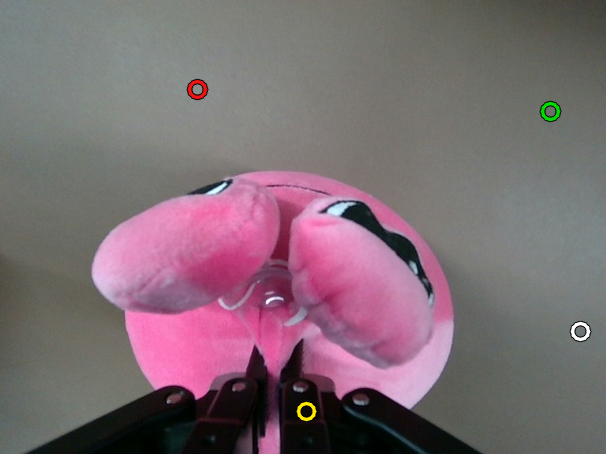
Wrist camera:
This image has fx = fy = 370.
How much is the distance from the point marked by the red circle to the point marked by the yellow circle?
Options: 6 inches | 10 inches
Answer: 10 inches
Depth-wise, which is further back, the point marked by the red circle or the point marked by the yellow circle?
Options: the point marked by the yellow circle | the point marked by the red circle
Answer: the point marked by the red circle
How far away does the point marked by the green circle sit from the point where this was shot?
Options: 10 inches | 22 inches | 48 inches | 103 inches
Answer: 10 inches
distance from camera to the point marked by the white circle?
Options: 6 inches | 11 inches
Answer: 11 inches
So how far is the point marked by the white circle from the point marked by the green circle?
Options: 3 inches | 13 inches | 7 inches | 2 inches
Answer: 7 inches
